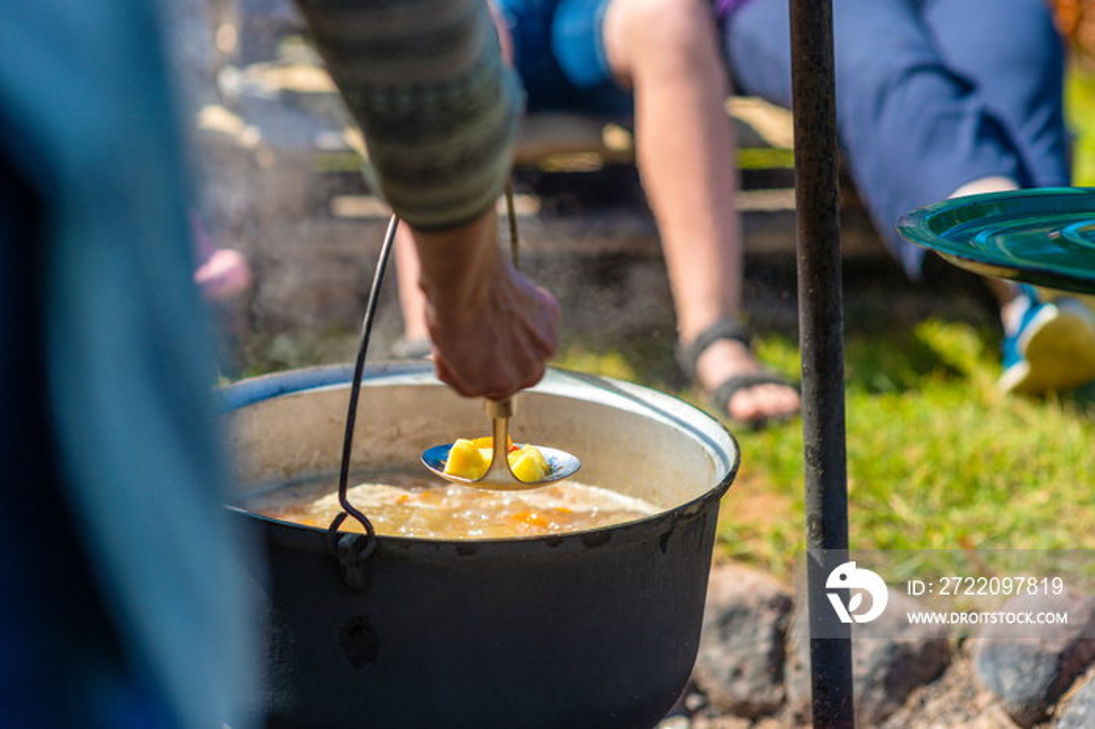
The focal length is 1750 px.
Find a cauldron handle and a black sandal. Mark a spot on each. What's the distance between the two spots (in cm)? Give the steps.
Cauldron handle: at (355, 542), depth ≈ 116.5 cm
Black sandal: at (735, 380), depth ≈ 214.2 cm
Offset across the image ≈ 37.1 cm
Depth offset = 214.2 − 116.5 = 97.7 cm
Total distance = √(offset across the image² + depth offset²) = √(37.1² + 97.7²) = 104.5 cm
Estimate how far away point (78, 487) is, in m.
0.854
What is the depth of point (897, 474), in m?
1.979
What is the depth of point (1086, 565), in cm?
175.1
